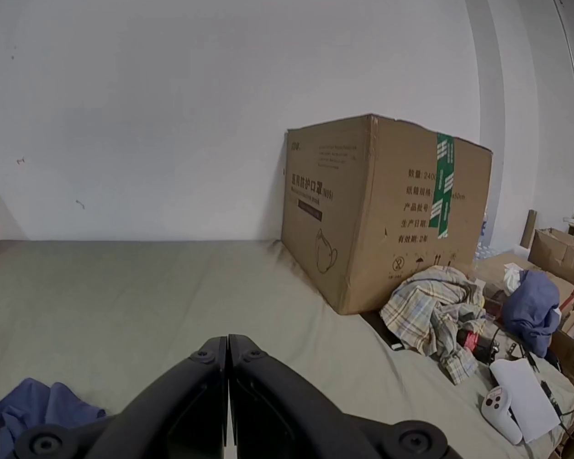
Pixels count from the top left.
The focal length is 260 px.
<question>How much larger is the depth of the point at column 349, row 379 than that of the point at column 67, row 391? Use cm.</question>
<answer>approximately 17.6 centimetres</answer>
<question>ok so the point at column 265, row 252 and the point at column 217, row 327, which one is further away from the camera in this shot</question>
<answer>the point at column 265, row 252</answer>
<question>From the viewpoint of this shot, is the point at column 49, row 146 under 40 centimetres away? True or false?</question>
<answer>false</answer>
<question>Tell which is farther away: the point at column 406, row 92 or the point at column 308, row 33.</question>
<answer>the point at column 406, row 92</answer>
